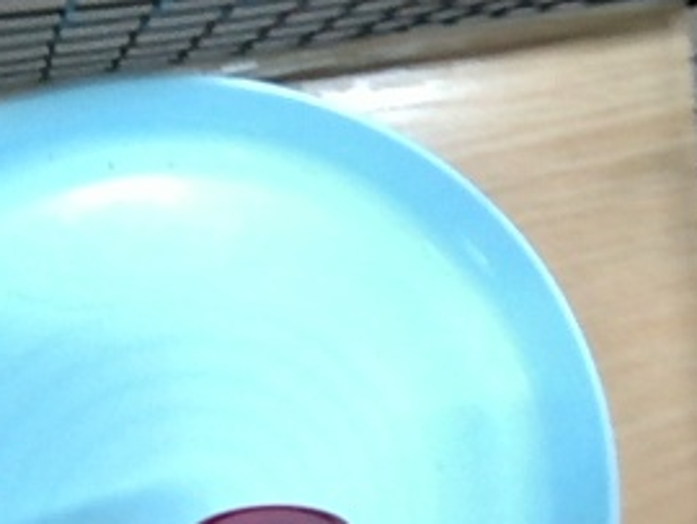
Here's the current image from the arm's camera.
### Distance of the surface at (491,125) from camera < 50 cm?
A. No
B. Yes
B

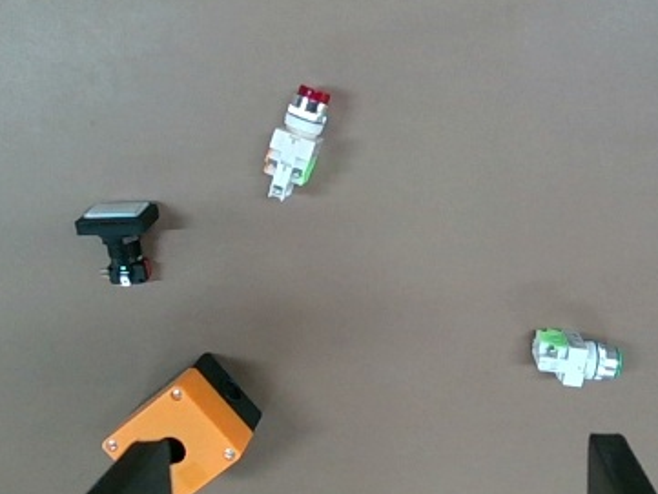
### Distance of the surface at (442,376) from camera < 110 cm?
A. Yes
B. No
A

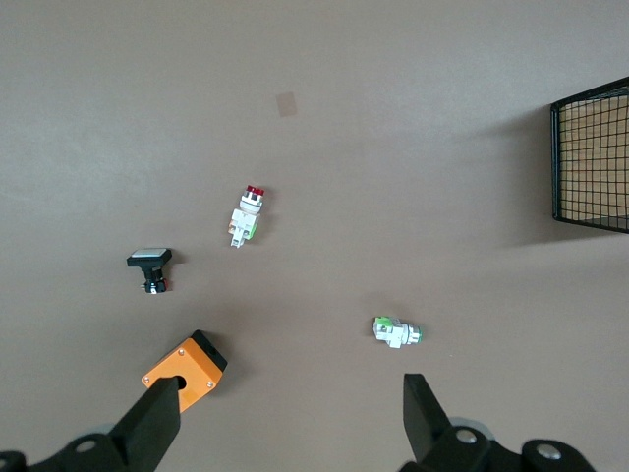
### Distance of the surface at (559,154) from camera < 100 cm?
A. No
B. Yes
B

